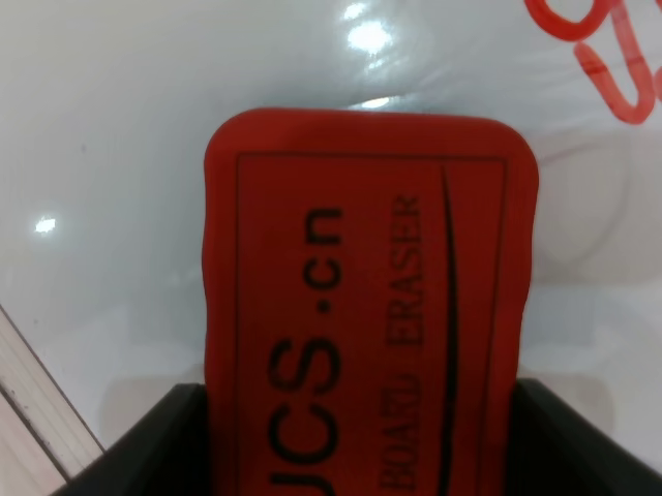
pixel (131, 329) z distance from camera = 13.6 cm.
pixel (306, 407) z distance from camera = 11.3 cm.
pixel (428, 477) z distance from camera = 11.3 cm.
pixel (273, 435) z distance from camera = 11.3 cm.
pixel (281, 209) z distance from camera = 10.7 cm.
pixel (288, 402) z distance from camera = 11.3 cm.
